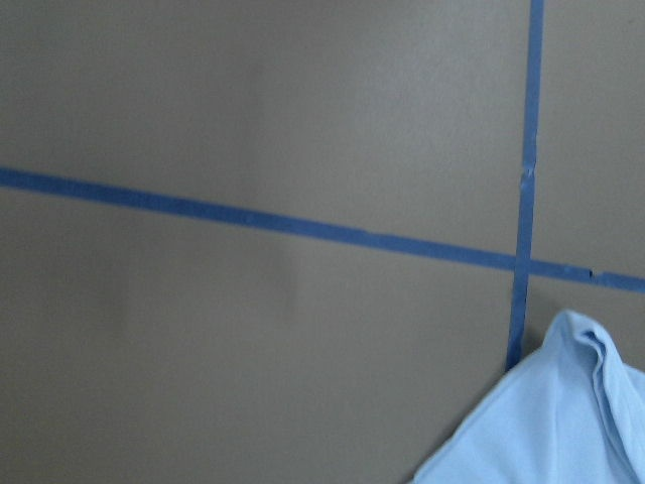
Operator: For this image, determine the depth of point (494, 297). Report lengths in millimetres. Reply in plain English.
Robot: From the viewpoint of this photo, point (494, 297) is 282 millimetres away.
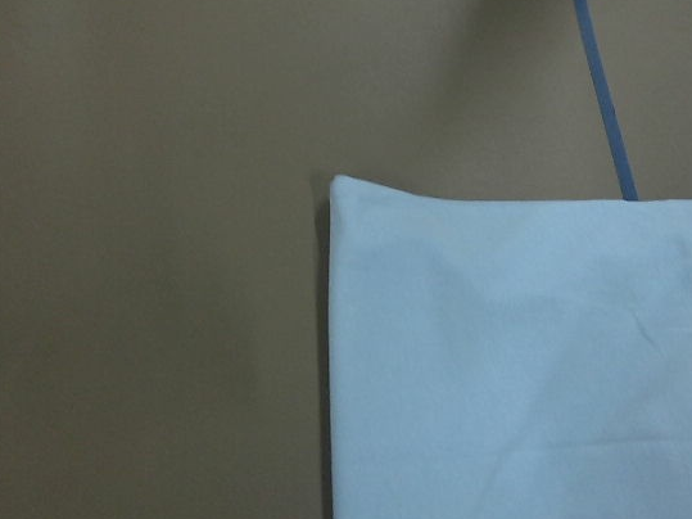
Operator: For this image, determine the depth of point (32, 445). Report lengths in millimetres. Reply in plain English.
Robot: From the viewpoint of this photo, point (32, 445) is 257 millimetres away.
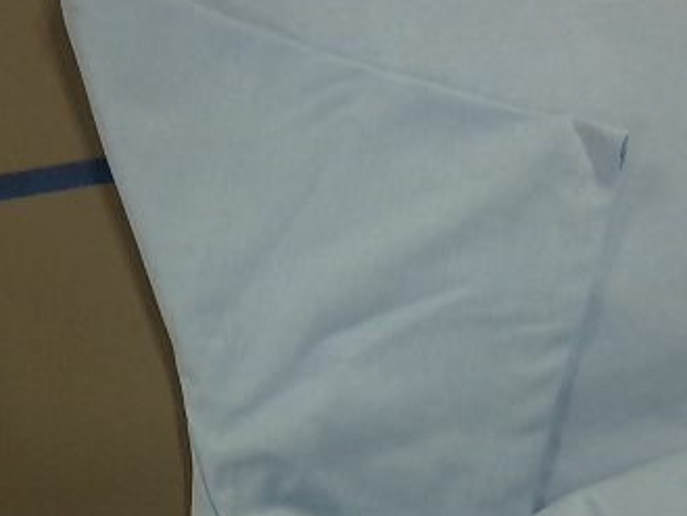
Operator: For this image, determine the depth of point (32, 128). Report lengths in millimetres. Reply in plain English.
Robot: From the viewpoint of this photo, point (32, 128) is 357 millimetres away.
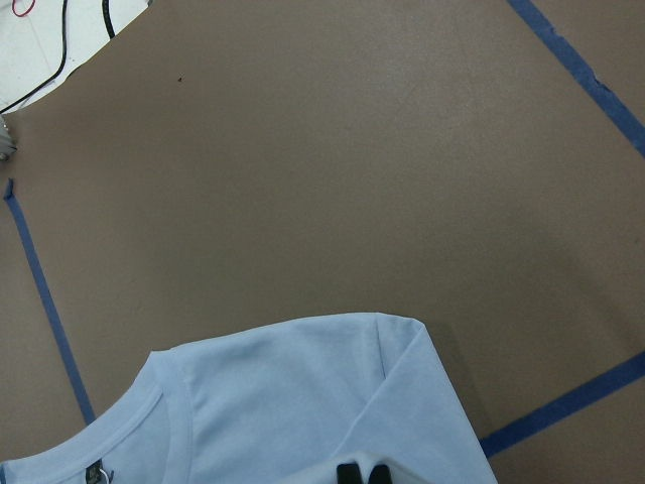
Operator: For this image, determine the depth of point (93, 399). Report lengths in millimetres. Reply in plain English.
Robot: From the viewpoint of this photo, point (93, 399) is 341 millimetres away.
